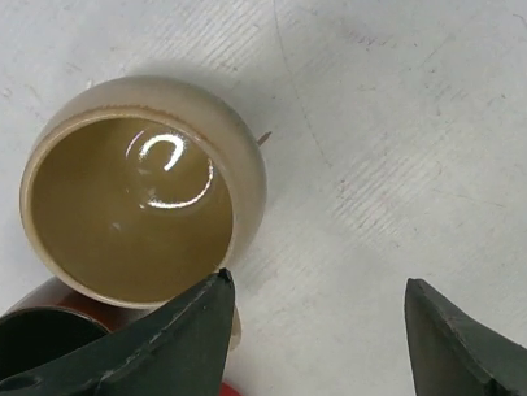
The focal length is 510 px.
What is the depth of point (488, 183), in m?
0.306
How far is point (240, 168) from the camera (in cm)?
20.9
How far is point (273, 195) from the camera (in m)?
0.296
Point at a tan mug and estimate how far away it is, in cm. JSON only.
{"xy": [144, 191], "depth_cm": 27.9}
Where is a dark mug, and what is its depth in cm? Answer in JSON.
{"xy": [55, 321], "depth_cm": 23.0}
